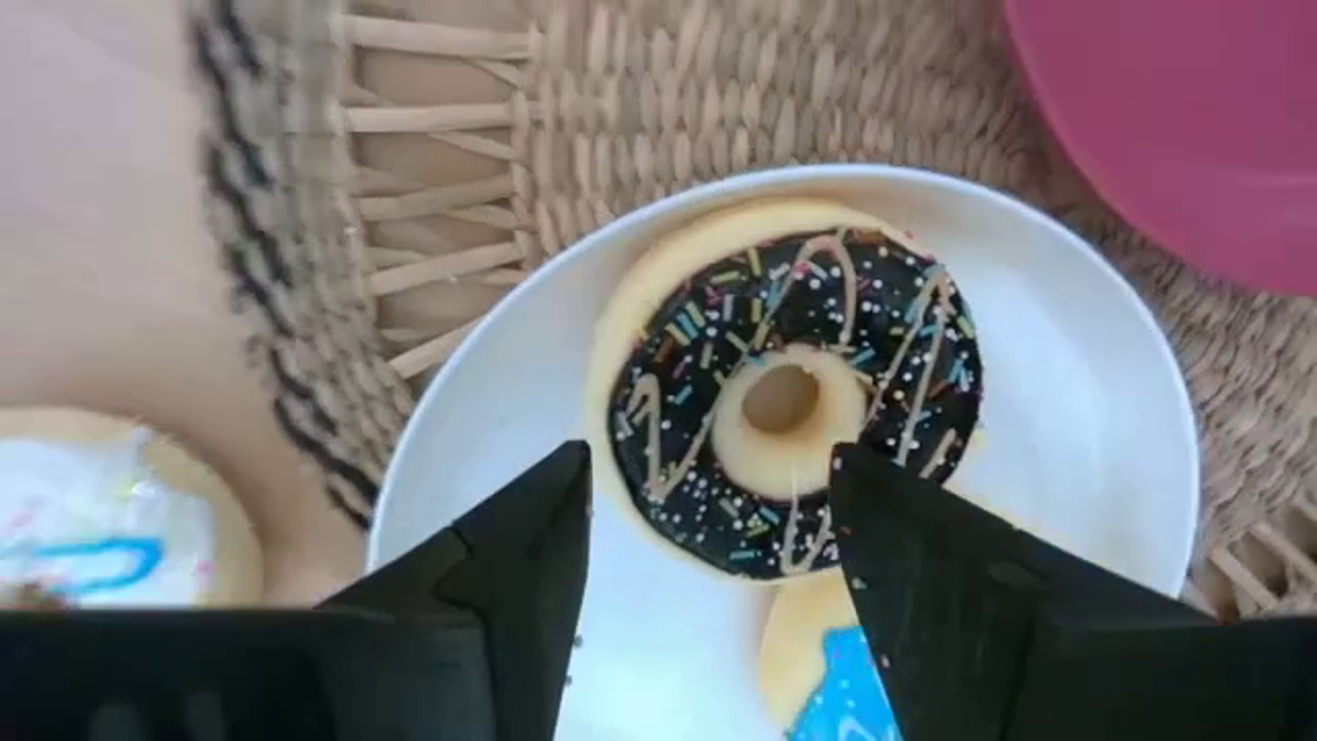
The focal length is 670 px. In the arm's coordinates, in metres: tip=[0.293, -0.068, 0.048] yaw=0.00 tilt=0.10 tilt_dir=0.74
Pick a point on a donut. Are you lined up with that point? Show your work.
Donut: at (789, 346)
Spot straight below the gripper: (707, 436)
Gap right in the picture: about 0.015 m
Gap up in the picture: about 0.017 m
Picture right, in the arm's axes = (cos(yaw), sin(yaw)) = (cos(0.00), sin(0.00)) = (1.000, 0.000)
Picture up, in the arm's axes = (-sin(yaw), cos(yaw)) = (0.000, 1.000)
Move = gap right * picture right + gap up * picture up = 0.015 * (1.000, 0.000) + 0.017 * (0.000, 1.000) = (0.015, 0.017) m
New position = tip + move = (0.293, -0.068) + (0.015, 0.017) = (0.308, -0.051) m
Length of the move = sqrt(0.015^2 + 0.017^2) = 0.023 m
Lined up (within 0.02 m)? 0.023 >= 0.02, so no
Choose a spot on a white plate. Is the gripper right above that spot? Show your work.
White plate: at (1081, 466)
Spot straight below the gripper: (707, 436)
Gap right in the picture: about 0.093 m
Gap up in the picture: about -0.018 m
Picture right, in the arm's axes = (cos(yaw), sin(yaw)) = (cos(0.00), sin(0.00)) = (1.000, 0.000)
Picture up, in the arm's axes = (-sin(yaw), cos(yaw)) = (0.000, 1.000)
Move = gap right * picture right + gap up * picture up = 0.093 * (1.000, 0.000) + (-0.018) * (0.000, 1.000) = (0.093, -0.018) m
New position = tip + move = (0.293, -0.068) + (0.093, -0.018) = (0.386, -0.086) m
Length of the move = sqrt(0.093^2 + (-0.018)^2) = 0.095 m
Lined up (within 0.02 m)? 0.095 >= 0.02, so no
